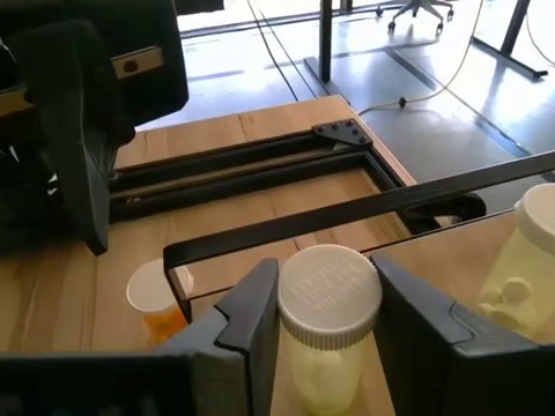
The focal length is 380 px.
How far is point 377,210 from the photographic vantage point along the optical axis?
15.4 centimetres

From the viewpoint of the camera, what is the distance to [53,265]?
0.38 meters

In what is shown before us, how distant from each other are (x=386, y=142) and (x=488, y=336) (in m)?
2.08

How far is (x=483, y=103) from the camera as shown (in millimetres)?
2275

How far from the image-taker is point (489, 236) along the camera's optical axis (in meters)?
0.18

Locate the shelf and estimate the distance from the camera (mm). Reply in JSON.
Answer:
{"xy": [457, 247], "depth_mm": 175}

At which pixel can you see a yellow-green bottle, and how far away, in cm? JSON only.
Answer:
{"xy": [328, 312], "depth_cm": 8.6}

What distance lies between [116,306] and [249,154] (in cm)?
23.1

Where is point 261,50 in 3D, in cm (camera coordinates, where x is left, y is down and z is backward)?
(12.3, -127.2, -302.8)

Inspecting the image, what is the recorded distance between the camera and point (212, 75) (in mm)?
2745

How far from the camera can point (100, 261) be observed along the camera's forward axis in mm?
376

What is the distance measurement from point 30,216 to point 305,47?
2.95 m

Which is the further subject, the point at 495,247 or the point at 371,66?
the point at 371,66

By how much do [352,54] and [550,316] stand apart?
302.9cm

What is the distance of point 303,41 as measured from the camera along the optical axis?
10.217 feet

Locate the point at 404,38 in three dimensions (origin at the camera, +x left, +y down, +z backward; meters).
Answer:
(-1.053, -1.406, -3.067)

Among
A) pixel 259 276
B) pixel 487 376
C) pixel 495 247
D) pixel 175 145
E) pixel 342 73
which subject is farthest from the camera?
pixel 342 73

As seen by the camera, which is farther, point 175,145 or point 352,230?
point 175,145

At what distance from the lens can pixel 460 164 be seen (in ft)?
6.10
